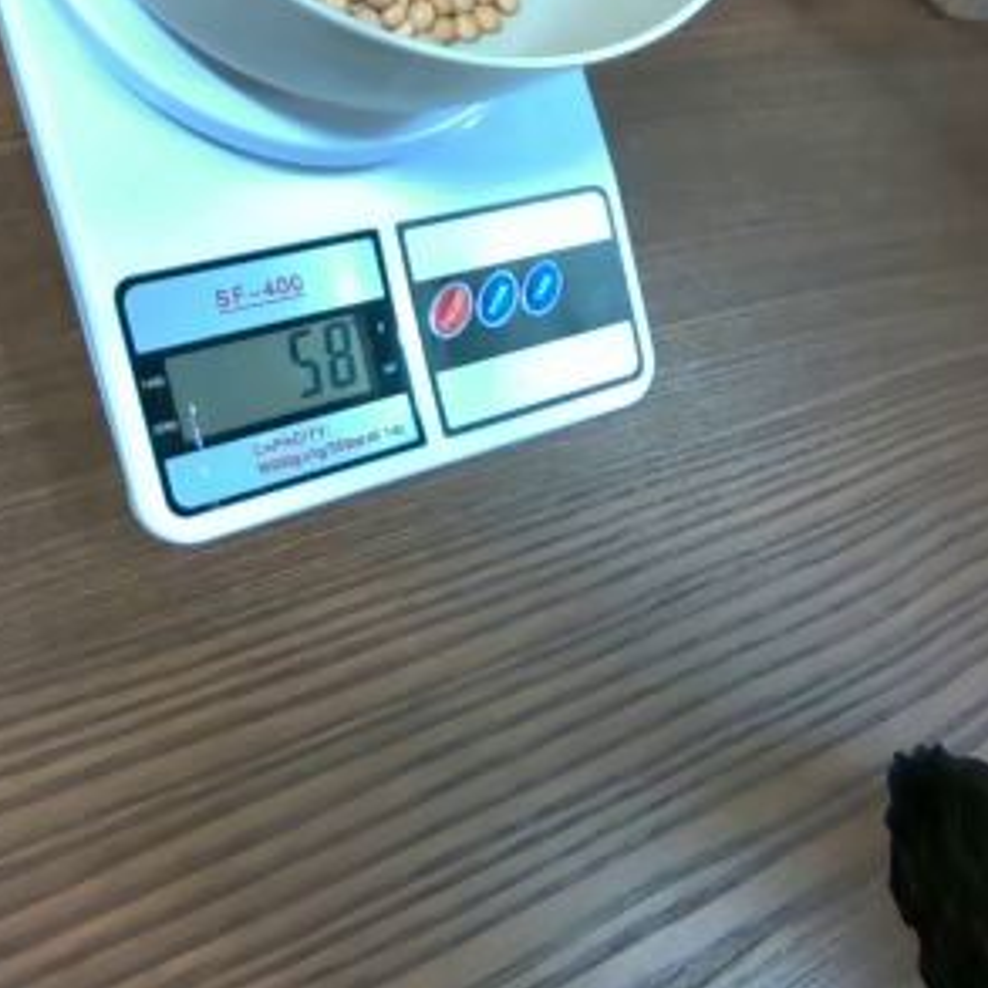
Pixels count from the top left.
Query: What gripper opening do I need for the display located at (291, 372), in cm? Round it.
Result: around 2 centimetres
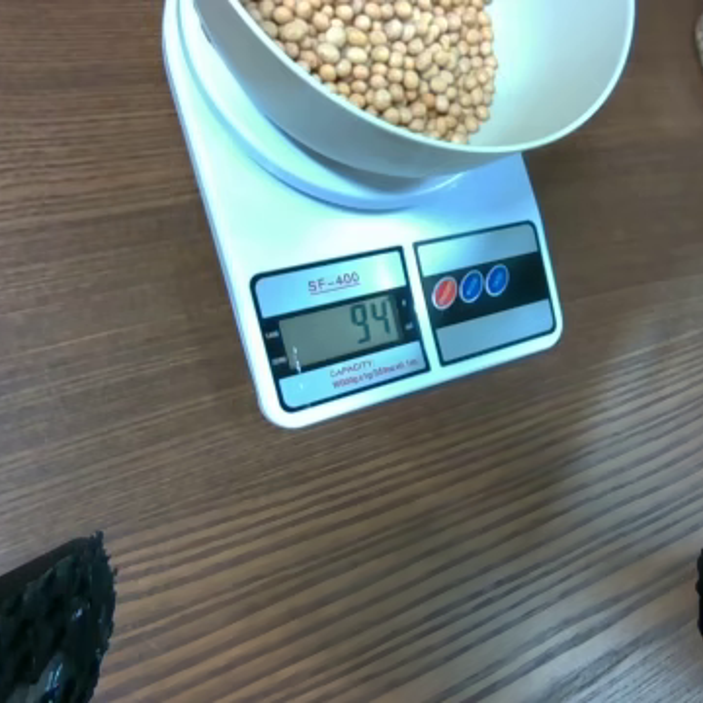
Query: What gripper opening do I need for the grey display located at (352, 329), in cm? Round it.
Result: around 2 centimetres
